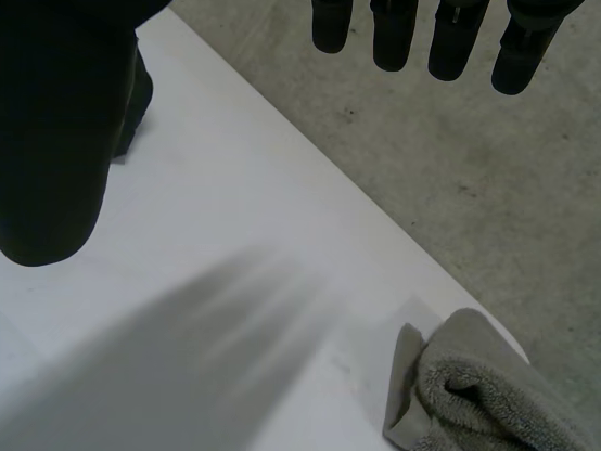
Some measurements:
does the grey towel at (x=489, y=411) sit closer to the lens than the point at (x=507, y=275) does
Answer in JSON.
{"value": true}
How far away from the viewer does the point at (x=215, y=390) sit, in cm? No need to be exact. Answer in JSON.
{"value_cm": 23}
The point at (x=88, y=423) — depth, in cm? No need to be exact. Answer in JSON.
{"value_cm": 18}
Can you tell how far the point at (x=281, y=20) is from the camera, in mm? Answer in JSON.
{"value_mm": 663}
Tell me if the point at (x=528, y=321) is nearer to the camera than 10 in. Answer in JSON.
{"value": false}
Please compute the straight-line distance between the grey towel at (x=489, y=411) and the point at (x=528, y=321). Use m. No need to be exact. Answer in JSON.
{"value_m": 0.42}
